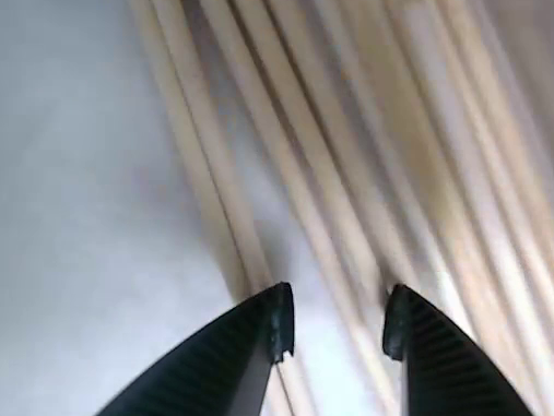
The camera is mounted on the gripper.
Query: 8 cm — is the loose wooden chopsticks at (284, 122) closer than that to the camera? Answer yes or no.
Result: No
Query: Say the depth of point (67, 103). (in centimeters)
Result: ~11.8 cm
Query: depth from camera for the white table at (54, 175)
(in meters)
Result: ~0.123 m
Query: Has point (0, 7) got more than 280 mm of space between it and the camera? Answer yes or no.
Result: No
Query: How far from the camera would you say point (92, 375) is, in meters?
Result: ~0.135 m
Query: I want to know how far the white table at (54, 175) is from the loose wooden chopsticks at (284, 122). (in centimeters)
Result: ~5.7 cm
